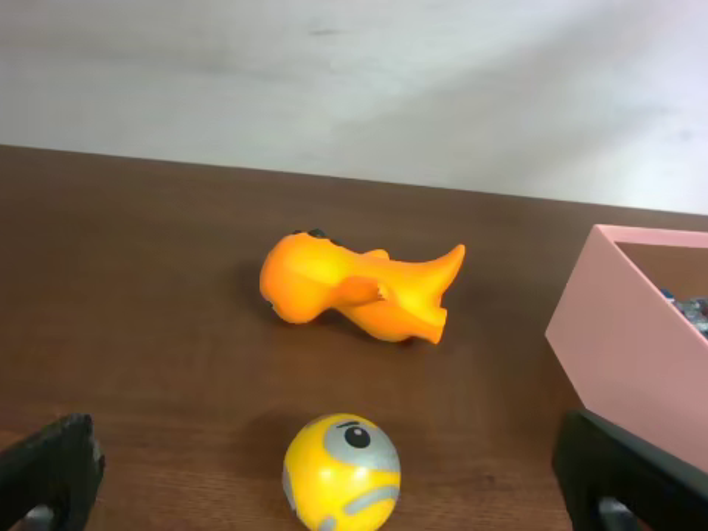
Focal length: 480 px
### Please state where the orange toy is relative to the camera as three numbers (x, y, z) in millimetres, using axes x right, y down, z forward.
34, 17, 321

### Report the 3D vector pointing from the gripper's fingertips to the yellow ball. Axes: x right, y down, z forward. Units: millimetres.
5, 55, 124

